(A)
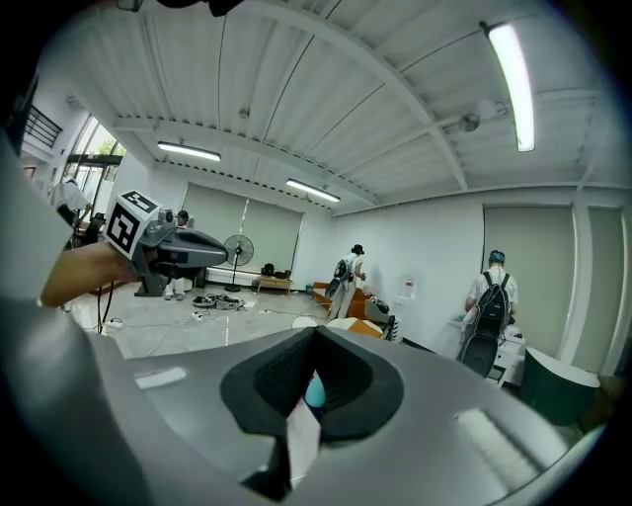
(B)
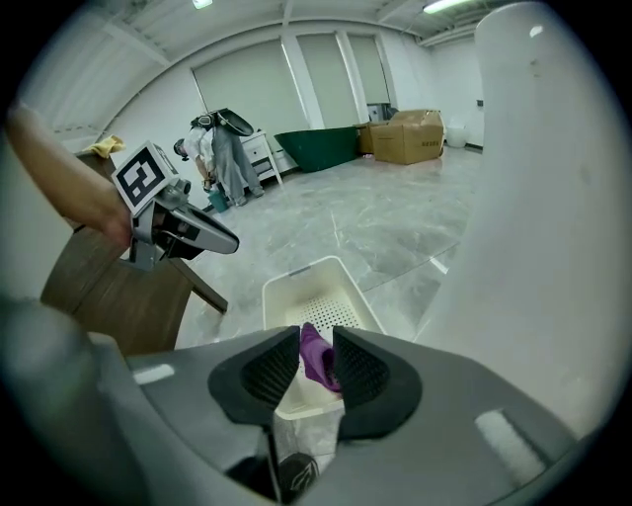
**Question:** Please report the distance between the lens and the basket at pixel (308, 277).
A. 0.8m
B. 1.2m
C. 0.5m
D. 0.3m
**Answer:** C. 0.5m

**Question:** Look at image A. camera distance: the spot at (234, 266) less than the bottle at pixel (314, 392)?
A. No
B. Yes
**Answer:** A. No

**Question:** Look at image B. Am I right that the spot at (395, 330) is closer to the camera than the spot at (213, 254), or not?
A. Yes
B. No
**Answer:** A. Yes

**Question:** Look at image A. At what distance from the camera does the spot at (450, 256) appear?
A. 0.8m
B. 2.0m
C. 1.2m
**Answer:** B. 2.0m

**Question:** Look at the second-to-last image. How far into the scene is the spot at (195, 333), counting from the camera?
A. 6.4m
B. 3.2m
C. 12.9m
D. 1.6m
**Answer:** D. 1.6m

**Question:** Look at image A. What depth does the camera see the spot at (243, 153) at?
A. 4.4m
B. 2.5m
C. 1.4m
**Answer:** B. 2.5m

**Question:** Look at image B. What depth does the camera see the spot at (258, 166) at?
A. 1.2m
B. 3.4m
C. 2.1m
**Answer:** C. 2.1m

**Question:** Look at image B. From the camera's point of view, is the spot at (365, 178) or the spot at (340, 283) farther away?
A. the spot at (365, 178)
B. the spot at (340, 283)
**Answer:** A. the spot at (365, 178)

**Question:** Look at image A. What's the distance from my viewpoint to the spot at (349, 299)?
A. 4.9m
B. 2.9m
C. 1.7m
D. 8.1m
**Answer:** B. 2.9m

